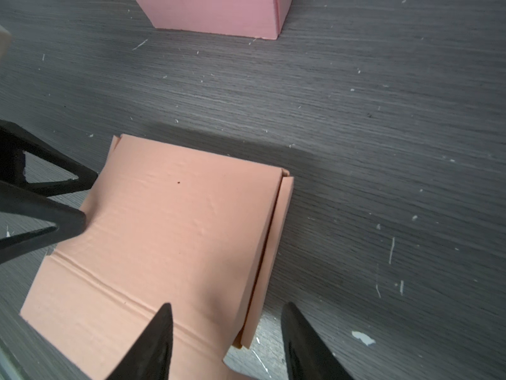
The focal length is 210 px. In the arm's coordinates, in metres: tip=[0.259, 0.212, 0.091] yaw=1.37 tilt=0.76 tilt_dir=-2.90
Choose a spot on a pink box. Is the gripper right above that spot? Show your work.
Pink box: at (253, 19)
Where the gripper would land: (239, 302)
Offset right in the picture ≈ 0.005 m
Offset up in the picture ≈ 0.202 m
Picture right, in the arm's axes = (cos(yaw), sin(yaw)) = (cos(1.37), sin(1.37)) = (0.199, 0.980)
Picture up, in the arm's axes = (-sin(yaw), cos(yaw)) = (-0.980, 0.199)
Move = offset right × picture right + offset up × picture up = 0.005 × (0.199, 0.980) + 0.202 × (-0.980, 0.199) = (-0.197, 0.045) m
New position = tip + move = (0.259, 0.212) + (-0.197, 0.045) = (0.062, 0.257) m
Length of the move = √((-0.197)² + 0.045²) = 0.202 m
Lined up (within 0.02 m)? 0.202 ≥ 0.02, so no
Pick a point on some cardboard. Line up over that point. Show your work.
Cardboard: at (186, 211)
Where the gripper would land: (239, 302)
Offset right in the picture ≈ -0.037 m
Offset up in the picture ≈ 0.047 m
Picture right, in the arm's axes = (cos(yaw), sin(yaw)) = (cos(1.37), sin(1.37)) = (0.199, 0.980)
Picture up, in the arm's axes = (-sin(yaw), cos(yaw)) = (-0.980, 0.199)
Move = offset right × picture right + offset up × picture up = -0.037 × (0.199, 0.980) + 0.047 × (-0.980, 0.199) = (-0.053, -0.027) m
New position = tip + move = (0.259, 0.212) + (-0.053, -0.027) = (0.206, 0.185) m
Length of the move = √((-0.053)² + (-0.027)²) = 0.059 m
Lined up before the move (within 0.02 m)? 0.059 ≥ 0.02, so no
